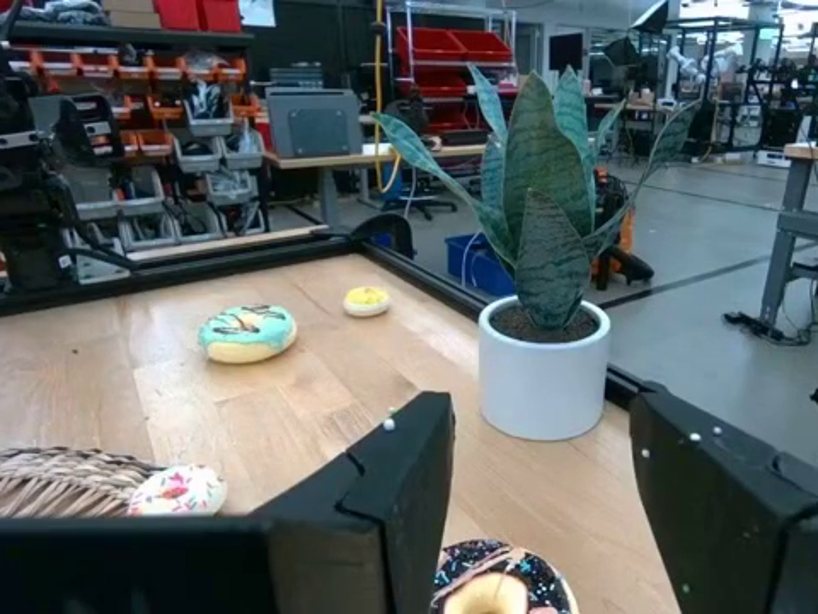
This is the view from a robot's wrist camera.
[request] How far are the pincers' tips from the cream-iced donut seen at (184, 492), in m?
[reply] around 0.274m
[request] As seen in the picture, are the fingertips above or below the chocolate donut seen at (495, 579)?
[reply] above
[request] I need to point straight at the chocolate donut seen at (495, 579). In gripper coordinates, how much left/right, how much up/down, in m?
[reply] left by 0.009m; down by 0.139m
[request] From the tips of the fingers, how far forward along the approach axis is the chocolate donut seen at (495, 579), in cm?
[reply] around 9.1cm
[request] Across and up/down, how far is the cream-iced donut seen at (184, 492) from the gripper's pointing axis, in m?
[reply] left by 0.178m; down by 0.142m
